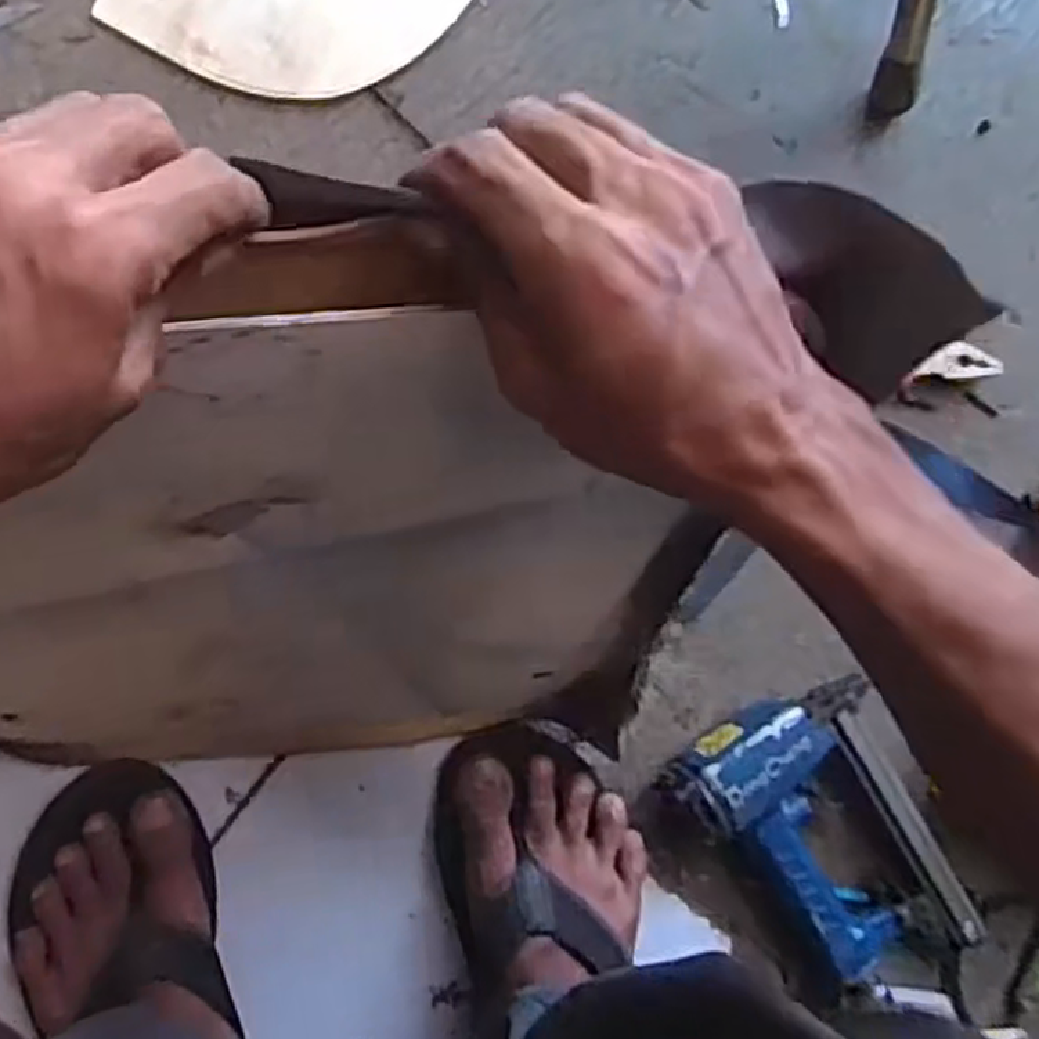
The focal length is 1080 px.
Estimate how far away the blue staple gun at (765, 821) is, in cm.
65.9
